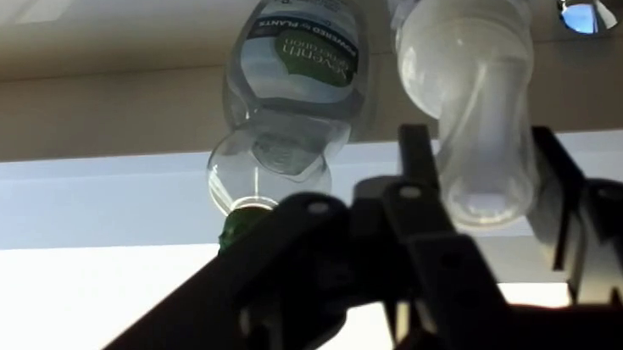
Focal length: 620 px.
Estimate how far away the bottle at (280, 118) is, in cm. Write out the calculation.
Physical size ≈ 7.5 cm
Endpoints: (225, 108), (349, 132)
Apparent size = √((349 - 225)² + (132 - 108)²) = 126 px
Depth = focal length × physical size / apparent size = 620 × 7.5 / 126 = 36.9 cm
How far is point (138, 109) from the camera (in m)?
0.468
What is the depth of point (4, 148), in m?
0.456
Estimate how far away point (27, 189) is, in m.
0.460
